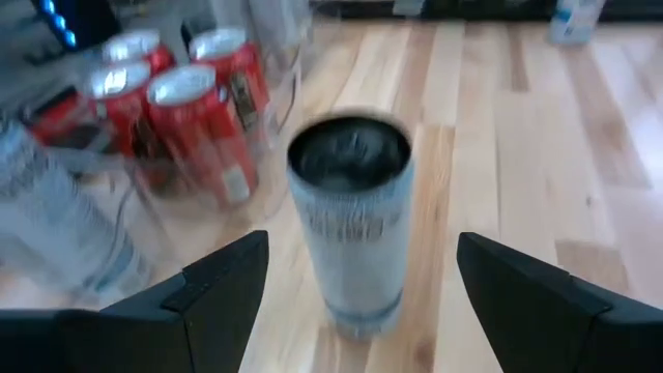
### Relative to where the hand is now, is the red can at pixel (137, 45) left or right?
left

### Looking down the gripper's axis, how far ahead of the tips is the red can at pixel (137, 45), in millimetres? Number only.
262

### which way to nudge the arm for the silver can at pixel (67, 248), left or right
left

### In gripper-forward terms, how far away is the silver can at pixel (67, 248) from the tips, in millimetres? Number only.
91

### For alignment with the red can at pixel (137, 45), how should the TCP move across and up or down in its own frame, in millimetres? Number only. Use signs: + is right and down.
-207, -78

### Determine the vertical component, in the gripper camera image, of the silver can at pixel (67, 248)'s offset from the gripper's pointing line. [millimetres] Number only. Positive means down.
53

